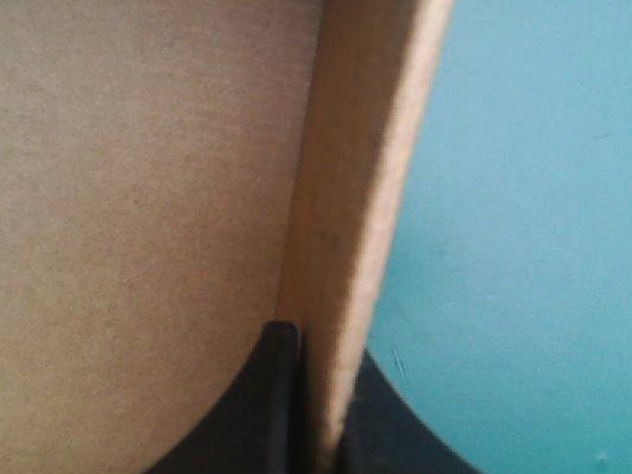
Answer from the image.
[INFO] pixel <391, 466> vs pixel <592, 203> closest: pixel <391, 466>
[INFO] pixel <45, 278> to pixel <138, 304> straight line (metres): 0.03
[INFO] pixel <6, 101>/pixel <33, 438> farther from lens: pixel <33, 438>
